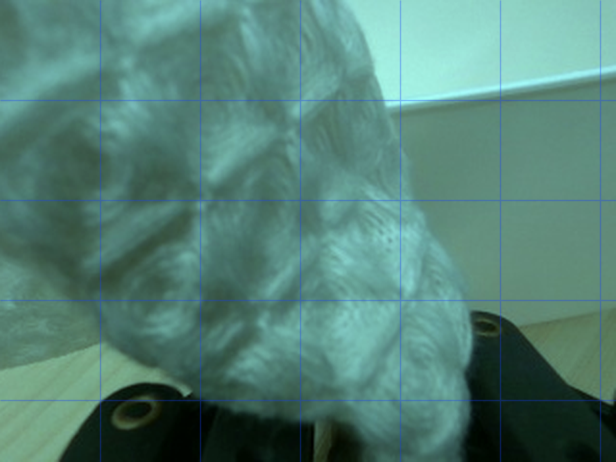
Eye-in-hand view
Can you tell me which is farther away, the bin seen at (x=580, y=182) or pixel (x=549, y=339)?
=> Pixel (x=549, y=339)
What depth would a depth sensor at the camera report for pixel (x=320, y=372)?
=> 5.6 cm
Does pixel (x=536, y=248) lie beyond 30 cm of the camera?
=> No
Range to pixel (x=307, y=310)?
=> 5.6 cm
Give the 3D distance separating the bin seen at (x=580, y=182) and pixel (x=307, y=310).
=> 9.2 cm
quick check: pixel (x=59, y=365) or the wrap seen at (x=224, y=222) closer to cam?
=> The wrap seen at (x=224, y=222)
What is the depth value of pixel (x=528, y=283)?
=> 16.5 cm
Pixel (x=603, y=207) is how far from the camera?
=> 12.3 cm
